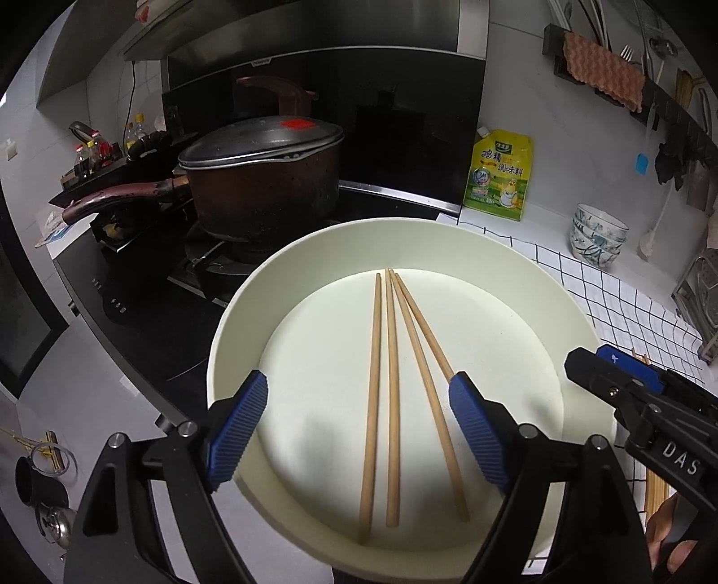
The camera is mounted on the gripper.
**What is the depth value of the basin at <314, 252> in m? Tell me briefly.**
It's 0.241 m away.

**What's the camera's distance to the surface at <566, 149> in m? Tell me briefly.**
About 0.356 m.

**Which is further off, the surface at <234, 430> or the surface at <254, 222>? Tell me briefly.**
I'd go with the surface at <254, 222>.

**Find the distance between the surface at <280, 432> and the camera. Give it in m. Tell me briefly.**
Looks like 0.165 m.

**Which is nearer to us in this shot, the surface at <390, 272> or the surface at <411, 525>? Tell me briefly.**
Closer: the surface at <411, 525>

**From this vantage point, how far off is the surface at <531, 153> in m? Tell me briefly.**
The depth is 0.397 m.

